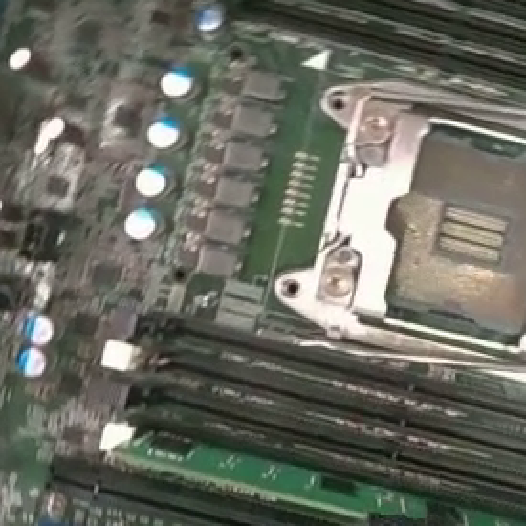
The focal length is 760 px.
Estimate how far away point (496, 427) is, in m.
0.22
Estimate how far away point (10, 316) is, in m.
0.22
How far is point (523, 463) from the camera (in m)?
0.22
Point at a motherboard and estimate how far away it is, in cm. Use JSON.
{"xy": [364, 201], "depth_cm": 21.3}
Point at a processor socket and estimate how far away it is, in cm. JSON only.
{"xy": [479, 215], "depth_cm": 21.8}
